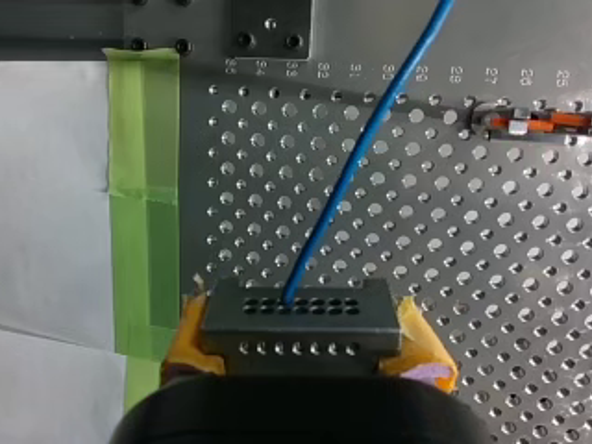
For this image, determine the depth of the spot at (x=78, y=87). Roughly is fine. 382 mm.
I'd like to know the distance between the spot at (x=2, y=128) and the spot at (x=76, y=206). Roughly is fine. Roughly 76 mm.
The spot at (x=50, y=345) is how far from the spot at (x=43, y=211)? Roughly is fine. ~104 mm
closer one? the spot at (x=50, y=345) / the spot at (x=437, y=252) That would be the spot at (x=437, y=252).
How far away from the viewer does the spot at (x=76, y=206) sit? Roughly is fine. Looks like 398 mm.
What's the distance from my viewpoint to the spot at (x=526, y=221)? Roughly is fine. 347 mm or so.
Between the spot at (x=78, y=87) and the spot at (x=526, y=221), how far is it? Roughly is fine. About 306 mm, straight-line.
